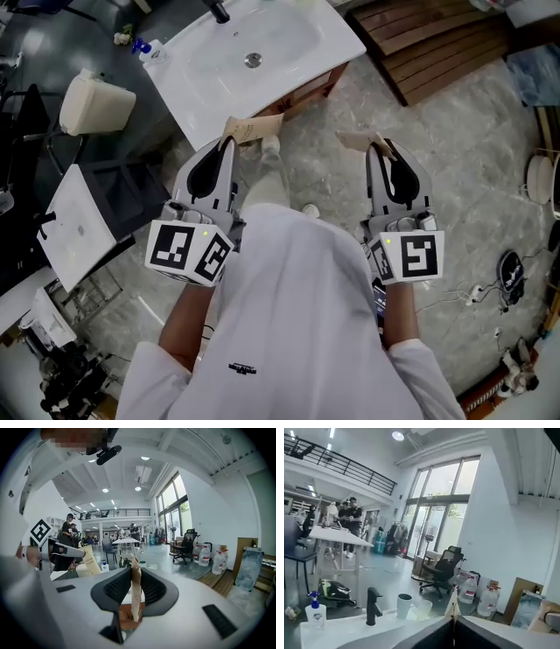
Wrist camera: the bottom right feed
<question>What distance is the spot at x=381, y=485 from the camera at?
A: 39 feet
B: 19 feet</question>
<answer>B: 19 feet</answer>
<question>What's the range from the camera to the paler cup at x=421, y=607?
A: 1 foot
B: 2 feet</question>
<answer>B: 2 feet</answer>
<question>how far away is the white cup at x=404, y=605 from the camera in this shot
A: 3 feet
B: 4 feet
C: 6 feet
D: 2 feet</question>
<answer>D: 2 feet</answer>
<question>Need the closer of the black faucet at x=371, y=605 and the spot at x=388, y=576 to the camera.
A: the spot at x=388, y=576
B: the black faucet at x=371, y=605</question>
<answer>B: the black faucet at x=371, y=605</answer>
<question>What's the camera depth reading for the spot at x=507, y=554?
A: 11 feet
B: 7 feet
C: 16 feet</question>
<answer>B: 7 feet</answer>
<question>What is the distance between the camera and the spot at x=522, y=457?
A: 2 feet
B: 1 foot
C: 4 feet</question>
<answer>C: 4 feet</answer>
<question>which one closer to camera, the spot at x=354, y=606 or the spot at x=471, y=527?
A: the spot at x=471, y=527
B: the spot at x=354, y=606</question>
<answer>B: the spot at x=354, y=606</answer>
